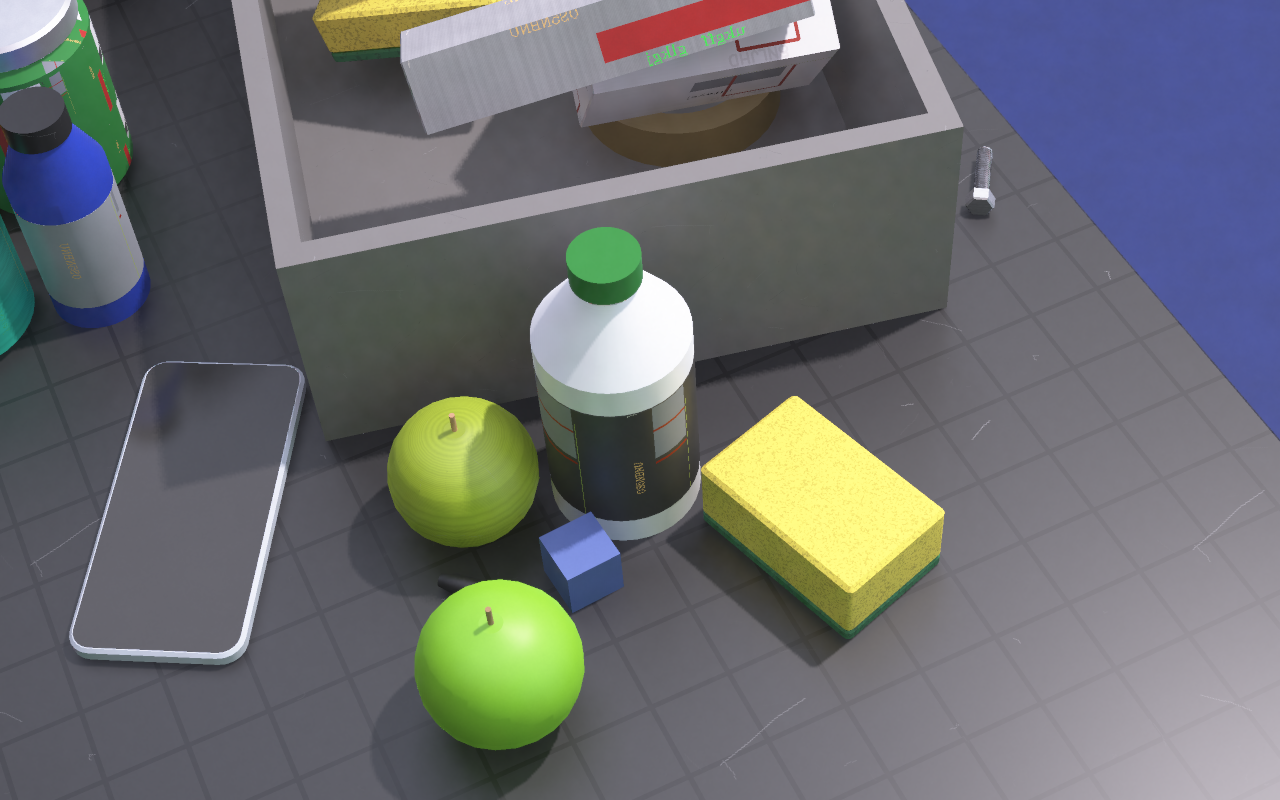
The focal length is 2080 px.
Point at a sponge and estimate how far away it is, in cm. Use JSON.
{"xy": [822, 516], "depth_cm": 87.4}
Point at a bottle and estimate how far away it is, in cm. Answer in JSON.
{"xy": [70, 212], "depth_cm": 95.1}
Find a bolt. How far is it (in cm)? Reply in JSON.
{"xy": [981, 191], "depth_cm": 102.0}
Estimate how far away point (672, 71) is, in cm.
96.8
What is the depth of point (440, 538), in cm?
89.4
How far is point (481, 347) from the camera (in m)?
0.94
